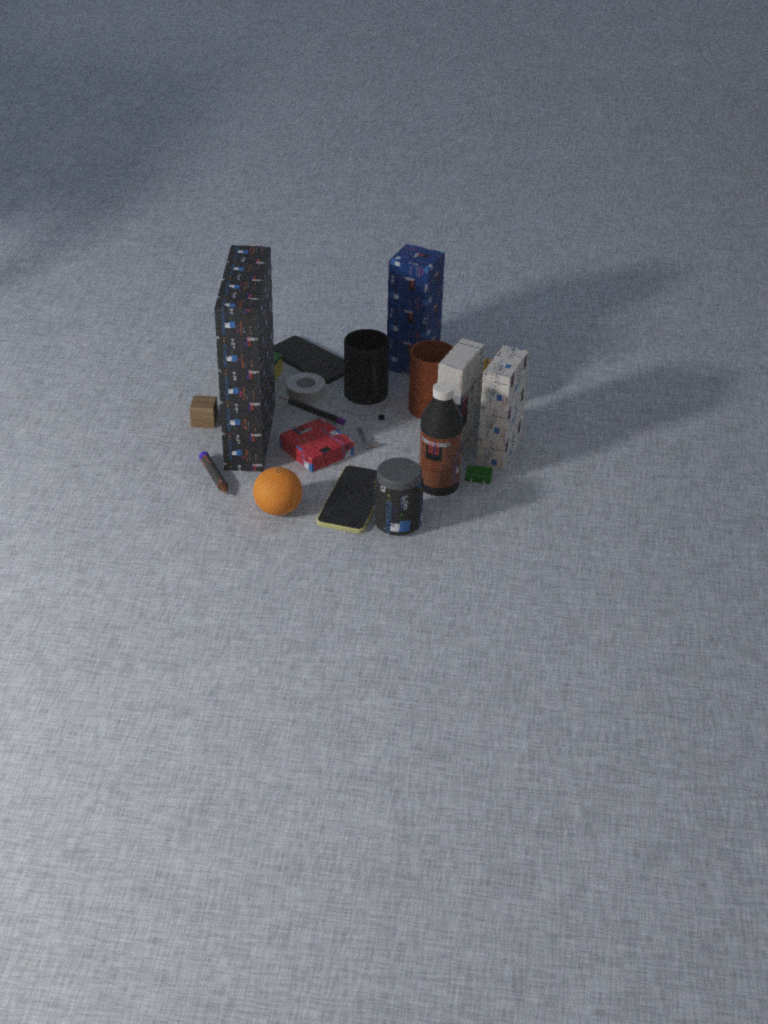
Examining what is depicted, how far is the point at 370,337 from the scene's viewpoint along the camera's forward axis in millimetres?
2304

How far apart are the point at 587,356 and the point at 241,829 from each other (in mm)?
1169

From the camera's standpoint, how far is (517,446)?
221.1 cm

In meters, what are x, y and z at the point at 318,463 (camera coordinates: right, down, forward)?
(-0.099, -0.074, 2.145)

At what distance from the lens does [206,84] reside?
3.428m

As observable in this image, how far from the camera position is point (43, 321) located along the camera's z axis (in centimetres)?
249.6

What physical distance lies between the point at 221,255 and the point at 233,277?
686 mm

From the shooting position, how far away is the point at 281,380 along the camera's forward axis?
2355 millimetres

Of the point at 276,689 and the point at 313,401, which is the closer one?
the point at 276,689

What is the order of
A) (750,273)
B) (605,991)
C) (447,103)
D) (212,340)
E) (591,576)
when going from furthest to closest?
1. (447,103)
2. (750,273)
3. (212,340)
4. (591,576)
5. (605,991)

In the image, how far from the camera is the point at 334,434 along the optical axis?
7.165 feet

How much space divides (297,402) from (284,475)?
11.20 inches

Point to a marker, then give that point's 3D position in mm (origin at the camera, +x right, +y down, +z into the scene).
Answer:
(214, 472), at (-254, -59, 2116)

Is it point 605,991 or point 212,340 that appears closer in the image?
point 605,991

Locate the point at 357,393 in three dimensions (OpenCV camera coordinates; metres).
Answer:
(-0.043, -0.192, 2.291)

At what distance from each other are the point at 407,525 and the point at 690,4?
102.36 inches

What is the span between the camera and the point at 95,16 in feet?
12.509

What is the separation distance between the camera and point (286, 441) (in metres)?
2.173
